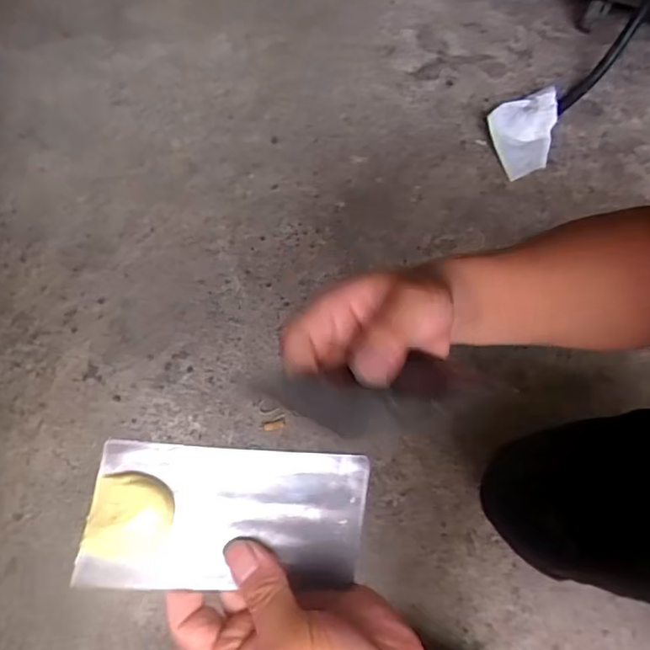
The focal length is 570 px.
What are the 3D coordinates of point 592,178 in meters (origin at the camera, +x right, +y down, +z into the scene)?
(0.506, -0.276, 1.075)

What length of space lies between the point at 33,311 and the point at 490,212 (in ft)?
2.721

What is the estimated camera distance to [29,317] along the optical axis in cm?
96.3

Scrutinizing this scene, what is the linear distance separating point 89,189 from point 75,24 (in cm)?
59.6

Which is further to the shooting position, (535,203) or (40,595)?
(535,203)

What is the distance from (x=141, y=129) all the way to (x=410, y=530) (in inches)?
37.10

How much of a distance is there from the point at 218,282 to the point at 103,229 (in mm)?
253

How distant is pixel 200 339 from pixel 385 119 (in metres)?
0.614

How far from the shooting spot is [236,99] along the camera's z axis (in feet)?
3.992

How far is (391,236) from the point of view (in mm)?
1036

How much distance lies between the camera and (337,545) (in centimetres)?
29.1

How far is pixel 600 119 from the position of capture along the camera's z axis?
115.0cm

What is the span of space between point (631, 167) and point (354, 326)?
1.005m

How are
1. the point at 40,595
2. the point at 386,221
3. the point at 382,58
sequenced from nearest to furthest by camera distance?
the point at 40,595
the point at 386,221
the point at 382,58

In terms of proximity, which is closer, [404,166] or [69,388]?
[69,388]

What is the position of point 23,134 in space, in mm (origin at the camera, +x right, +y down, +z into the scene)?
(-628, -397, 1182)

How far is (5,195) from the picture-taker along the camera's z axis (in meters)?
1.096

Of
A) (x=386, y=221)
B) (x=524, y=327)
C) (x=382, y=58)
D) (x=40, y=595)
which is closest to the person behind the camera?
(x=524, y=327)

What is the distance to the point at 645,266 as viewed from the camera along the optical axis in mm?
392

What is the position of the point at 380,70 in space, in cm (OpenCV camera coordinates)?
(12.0, -55.6, 124.1)

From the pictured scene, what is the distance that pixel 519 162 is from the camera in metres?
1.070

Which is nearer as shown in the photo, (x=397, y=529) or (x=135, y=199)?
(x=397, y=529)

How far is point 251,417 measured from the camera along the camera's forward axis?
869 mm
